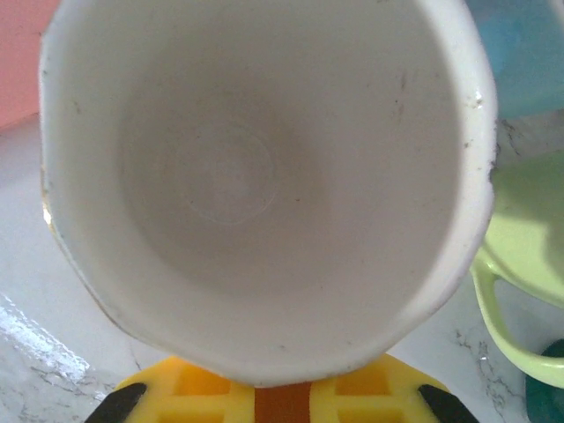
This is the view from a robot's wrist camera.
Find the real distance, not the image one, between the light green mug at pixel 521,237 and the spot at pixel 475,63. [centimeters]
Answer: About 12.1 centimeters apart.
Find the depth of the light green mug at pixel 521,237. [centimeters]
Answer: The light green mug at pixel 521,237 sits about 15.4 centimeters away.
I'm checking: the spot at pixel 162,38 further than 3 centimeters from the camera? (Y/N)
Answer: Y
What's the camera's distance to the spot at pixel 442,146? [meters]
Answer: Its depth is about 0.070 meters.
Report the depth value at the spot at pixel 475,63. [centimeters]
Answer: It's about 6.3 centimeters away.
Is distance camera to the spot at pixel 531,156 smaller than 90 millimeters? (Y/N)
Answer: N
